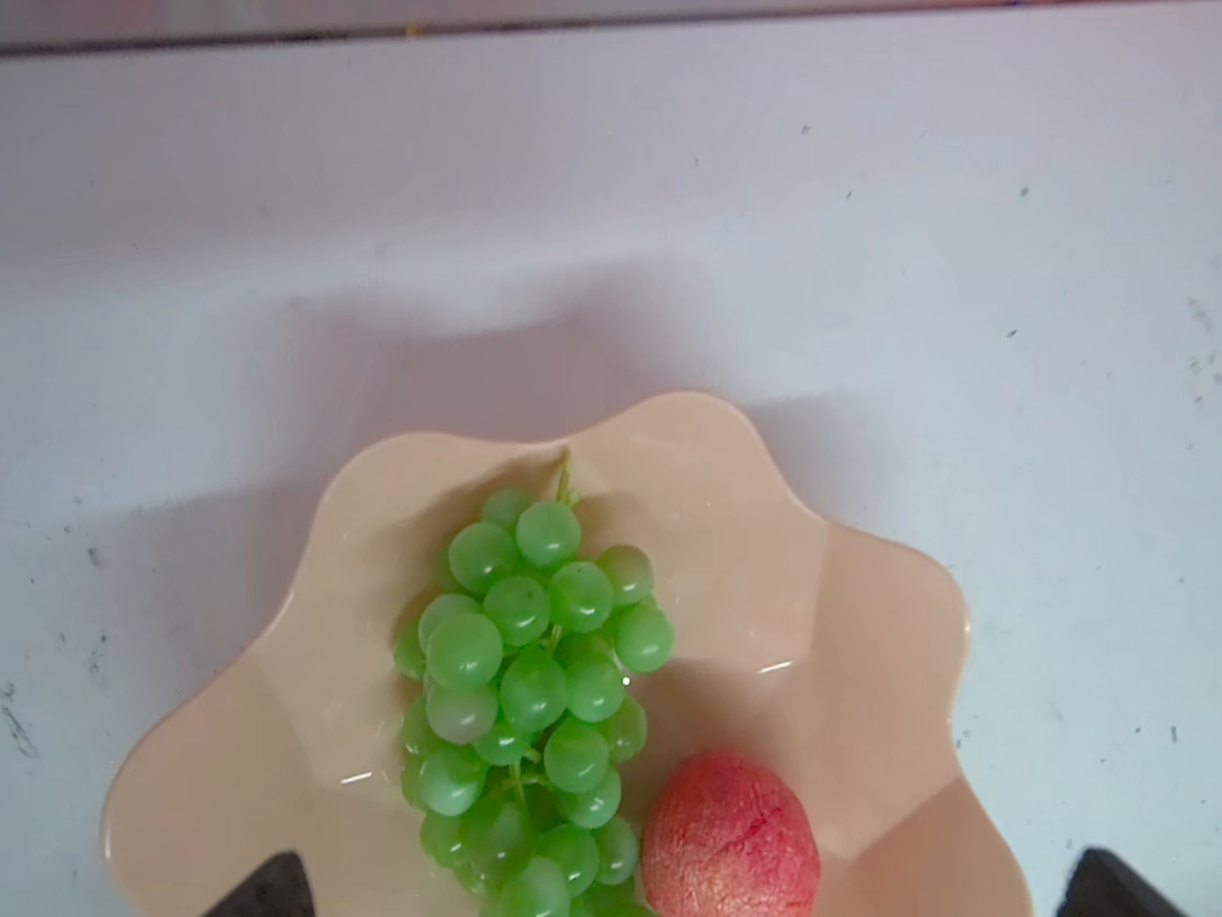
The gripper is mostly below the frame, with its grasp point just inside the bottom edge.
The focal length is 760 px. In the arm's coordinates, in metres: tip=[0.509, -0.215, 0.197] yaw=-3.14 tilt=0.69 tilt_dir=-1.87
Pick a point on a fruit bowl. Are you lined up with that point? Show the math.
Fruit bowl: pixel (821, 618)
Going straight down, the gripper lands at: (565, 755)
Error right in the picture ≈ 0.089 m
Error up in the picture ≈ 0.036 m
Picture right, in the arm's axes = (cos(yaw), sin(yaw)) = (cos(-3.14), sin(-3.14)) = (-1.000, -0.002)
Picture up, in the arm's axes = (-sin(yaw), cos(yaw)) = (0.002, -1.000)
Move = error right × picture right + error up × picture up = 0.089 × (-1.000, -0.002) + 0.036 × (0.002, -1.000) = (-0.089, -0.036) m
New position = tip + move = (0.509, -0.215) + (-0.089, -0.036) = (0.420, -0.251) m
Distance to move = √((-0.089)² + (-0.036)²) = 0.096 m
Lined up (within 0.02 m)? 0.096 ≥ 0.02, so no
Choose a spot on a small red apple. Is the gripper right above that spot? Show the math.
Small red apple: pixel (730, 847)
Going straight down, the gripper lands at: (565, 755)
Error right in the picture ≈ 0.049 m
Error up in the picture ≈ -0.026 m
Picture right, in the arm's axes = (cos(yaw), sin(yaw)) = (cos(-3.14), sin(-3.14)) = (-1.000, -0.002)
Picture up, in the arm's axes = (-sin(yaw), cos(yaw)) = (0.002, -1.000)
Move = error right × picture right + error up × picture up = 0.049 × (-1.000, -0.002) + (-0.026) × (0.002, -1.000) = (-0.049, 0.026) m
New position = tip + move = (0.509, -0.215) + (-0.049, 0.026) = (0.460, -0.189) m
Distance to move = √((-0.049)² + 0.026²) = 0.055 m
Lined up (within 0.02 m)? 0.055 ≥ 0.02, so no
